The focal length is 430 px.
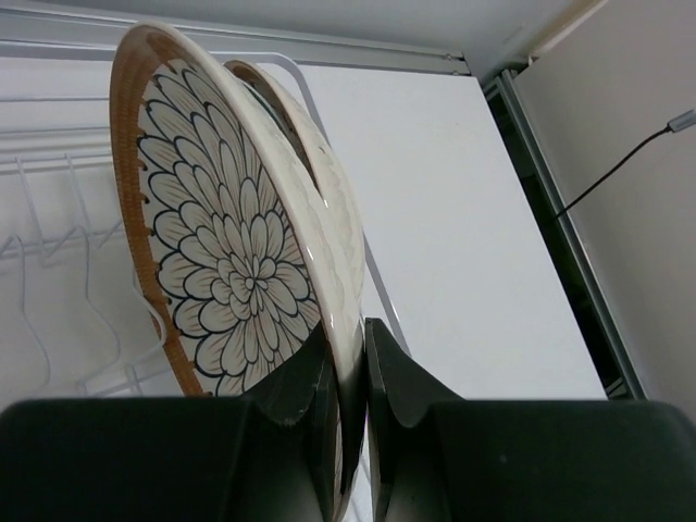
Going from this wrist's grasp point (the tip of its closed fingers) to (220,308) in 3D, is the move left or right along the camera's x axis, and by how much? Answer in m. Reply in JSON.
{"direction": "left", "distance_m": 0.068}

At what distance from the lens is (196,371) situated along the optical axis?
239 millimetres

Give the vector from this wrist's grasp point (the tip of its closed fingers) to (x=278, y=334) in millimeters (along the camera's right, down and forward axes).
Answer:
(-32, 9, 44)

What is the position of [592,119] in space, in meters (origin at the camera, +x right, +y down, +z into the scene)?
(0.401, -0.250, 0.720)

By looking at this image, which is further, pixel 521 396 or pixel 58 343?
pixel 521 396

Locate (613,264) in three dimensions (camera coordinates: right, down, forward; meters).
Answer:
(0.454, -0.003, 0.747)

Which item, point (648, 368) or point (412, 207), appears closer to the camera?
point (412, 207)

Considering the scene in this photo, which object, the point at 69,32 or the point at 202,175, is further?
the point at 69,32

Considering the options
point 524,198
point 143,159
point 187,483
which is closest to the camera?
point 187,483

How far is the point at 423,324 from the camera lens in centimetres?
45.6

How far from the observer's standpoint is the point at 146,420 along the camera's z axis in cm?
3.3

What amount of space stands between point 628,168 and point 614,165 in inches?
0.79

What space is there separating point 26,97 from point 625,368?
903 mm

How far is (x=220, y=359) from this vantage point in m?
0.228

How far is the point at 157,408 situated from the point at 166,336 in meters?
0.239

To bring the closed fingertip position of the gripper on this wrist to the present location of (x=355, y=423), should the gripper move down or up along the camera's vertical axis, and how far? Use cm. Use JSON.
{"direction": "down", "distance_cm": 1.8}

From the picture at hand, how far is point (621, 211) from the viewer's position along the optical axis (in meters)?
0.719

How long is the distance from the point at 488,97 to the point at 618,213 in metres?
0.335

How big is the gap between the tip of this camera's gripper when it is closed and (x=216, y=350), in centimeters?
11.0

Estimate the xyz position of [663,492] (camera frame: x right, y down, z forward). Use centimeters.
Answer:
(2.1, 1.6, 2.9)

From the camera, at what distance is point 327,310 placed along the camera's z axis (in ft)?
0.340

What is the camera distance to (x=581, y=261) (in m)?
0.779

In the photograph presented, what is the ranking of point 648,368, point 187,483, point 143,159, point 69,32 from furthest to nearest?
point 648,368 → point 69,32 → point 143,159 → point 187,483

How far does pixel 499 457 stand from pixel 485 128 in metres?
0.653

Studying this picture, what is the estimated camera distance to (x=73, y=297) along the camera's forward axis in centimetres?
30.3

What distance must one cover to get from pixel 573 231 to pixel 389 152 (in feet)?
1.495

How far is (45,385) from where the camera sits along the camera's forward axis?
28.0 centimetres
